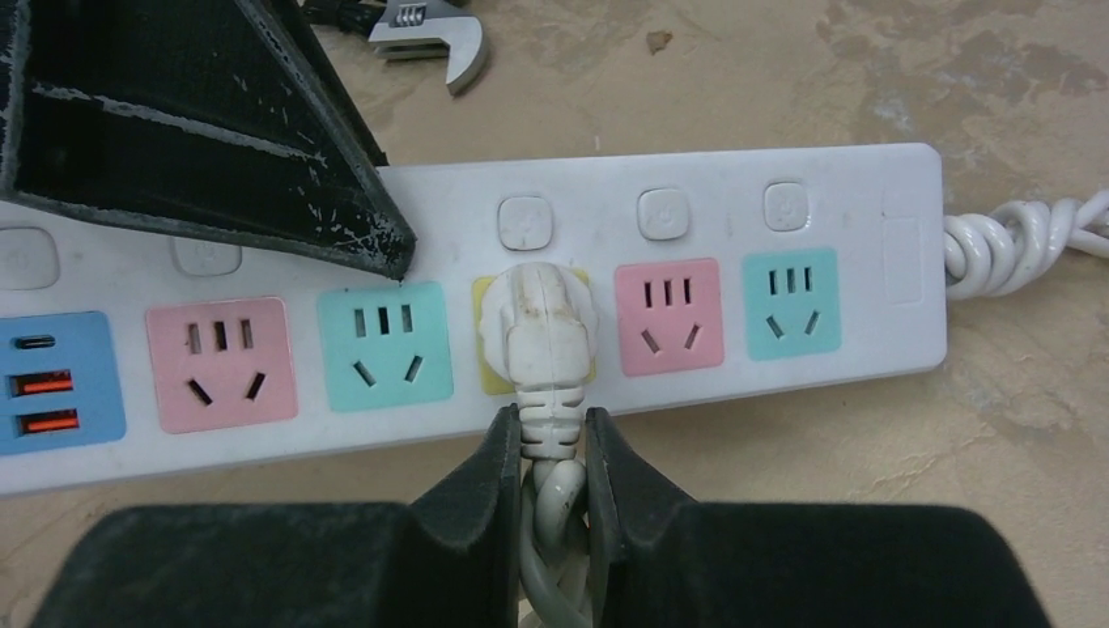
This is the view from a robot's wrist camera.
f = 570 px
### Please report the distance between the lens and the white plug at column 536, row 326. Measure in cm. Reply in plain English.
The estimated depth of the white plug at column 536, row 326 from the camera is 13.4 cm.

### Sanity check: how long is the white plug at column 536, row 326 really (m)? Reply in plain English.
The longest measurement of the white plug at column 536, row 326 is around 0.049 m.

